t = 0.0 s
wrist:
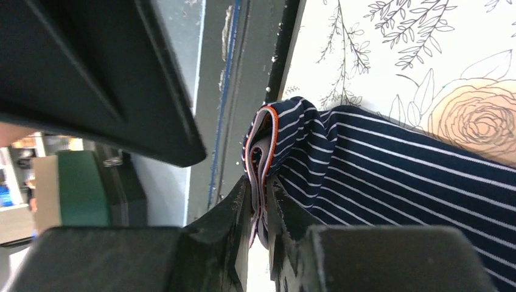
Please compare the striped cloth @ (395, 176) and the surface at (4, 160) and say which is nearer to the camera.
striped cloth @ (395, 176)
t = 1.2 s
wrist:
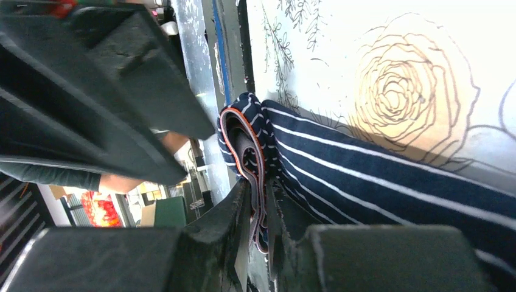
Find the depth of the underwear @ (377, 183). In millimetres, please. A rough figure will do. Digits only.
67
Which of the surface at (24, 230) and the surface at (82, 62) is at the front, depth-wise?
surface at (82, 62)
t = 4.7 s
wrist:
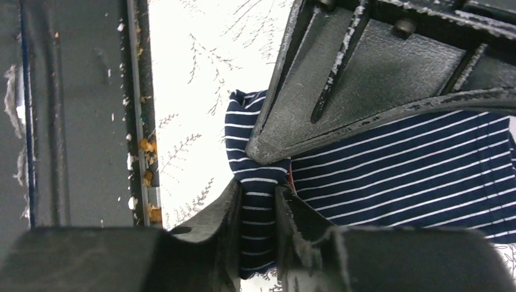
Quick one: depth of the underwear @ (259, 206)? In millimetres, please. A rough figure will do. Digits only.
125
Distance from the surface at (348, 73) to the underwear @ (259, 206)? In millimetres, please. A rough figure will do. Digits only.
70
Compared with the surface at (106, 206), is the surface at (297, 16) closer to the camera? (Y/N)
Y
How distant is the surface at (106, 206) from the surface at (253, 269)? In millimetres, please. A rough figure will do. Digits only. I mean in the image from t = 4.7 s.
101
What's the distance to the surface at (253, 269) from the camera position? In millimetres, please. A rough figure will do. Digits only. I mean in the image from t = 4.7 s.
126
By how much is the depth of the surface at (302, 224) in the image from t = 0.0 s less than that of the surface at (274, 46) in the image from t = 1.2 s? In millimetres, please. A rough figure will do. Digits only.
48
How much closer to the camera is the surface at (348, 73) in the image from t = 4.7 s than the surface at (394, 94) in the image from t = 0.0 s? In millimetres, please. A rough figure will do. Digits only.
22
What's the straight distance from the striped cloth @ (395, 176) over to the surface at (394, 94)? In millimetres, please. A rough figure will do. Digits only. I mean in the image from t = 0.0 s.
39
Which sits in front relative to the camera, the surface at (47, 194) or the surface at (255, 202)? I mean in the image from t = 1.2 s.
surface at (255, 202)
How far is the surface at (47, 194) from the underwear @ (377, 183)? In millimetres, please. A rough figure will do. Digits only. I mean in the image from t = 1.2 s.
4414
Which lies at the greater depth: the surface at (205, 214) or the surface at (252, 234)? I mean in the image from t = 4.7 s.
surface at (252, 234)
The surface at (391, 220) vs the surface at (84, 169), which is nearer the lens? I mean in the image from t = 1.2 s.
surface at (391, 220)
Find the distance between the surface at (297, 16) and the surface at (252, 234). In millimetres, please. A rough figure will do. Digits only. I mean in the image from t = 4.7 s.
96
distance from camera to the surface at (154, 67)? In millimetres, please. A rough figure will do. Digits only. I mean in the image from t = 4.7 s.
169
